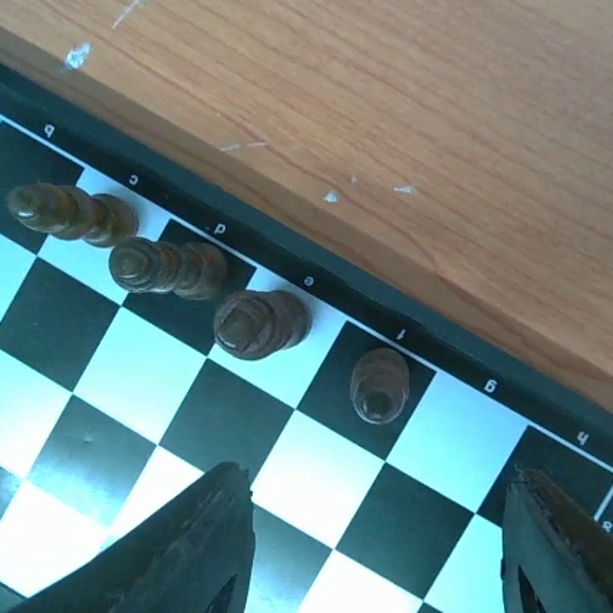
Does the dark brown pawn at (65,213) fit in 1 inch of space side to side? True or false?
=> True
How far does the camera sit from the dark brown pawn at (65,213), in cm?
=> 13.8 centimeters
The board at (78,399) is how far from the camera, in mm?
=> 174 millimeters
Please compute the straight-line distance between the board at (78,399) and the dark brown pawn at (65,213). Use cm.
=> 6.6 centimeters
